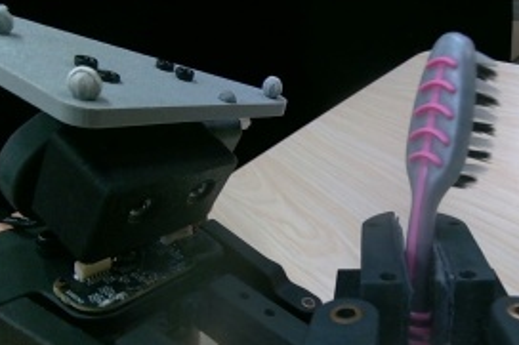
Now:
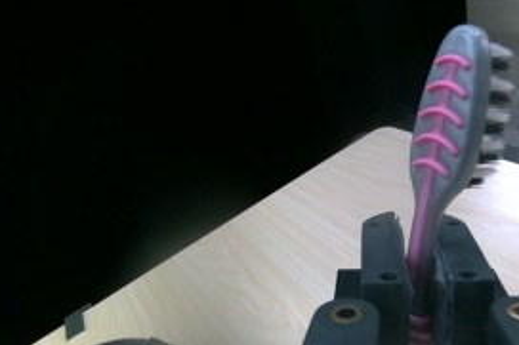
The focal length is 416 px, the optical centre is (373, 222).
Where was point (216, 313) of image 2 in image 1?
[257, 241]
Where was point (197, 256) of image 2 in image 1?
[233, 187]
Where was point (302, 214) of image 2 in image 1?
[343, 141]
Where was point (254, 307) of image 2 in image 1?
[297, 234]
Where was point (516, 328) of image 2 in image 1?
on the gripper
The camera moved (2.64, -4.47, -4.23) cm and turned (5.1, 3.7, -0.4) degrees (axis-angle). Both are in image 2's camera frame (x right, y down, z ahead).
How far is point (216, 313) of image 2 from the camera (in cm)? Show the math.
In image 1: (257, 241)
Lens distortion: small
With the camera's turn undone = (257, 241) rotated by (-5.1, -3.7, 0.4) degrees = (226, 278)
Parallax in y = 278 - 313 = -35 px
Pixels from centre = 278 - 222 = 56 px
Depth = (focal length * move down - pixels from centre * move ahead) / parallax = (416 * (-4.47) - 56 * (-4.23)) / (-35) = (-1859.52 - (-236.88)) / (-35) = -1622.64 / (-35) = 46.4 cm
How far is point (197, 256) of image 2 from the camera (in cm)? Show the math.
In image 1: (233, 187)
Lens distortion: small
With the camera's turn undone = (233, 187) rotated by (-5.1, -3.7, 0.4) degrees = (203, 223)
Parallax in y = 223 - 256 = -33 px
Pixels from centre = 223 - 222 = 1 px
Depth = (focal length * move down - pixels from centre * move ahead) / parallax = (416 * (-4.47) - 1 * (-4.23)) / (-33) = (-1859.52 - (-4.23)) / (-33) = -1855.29 / (-33) = 56.2 cm
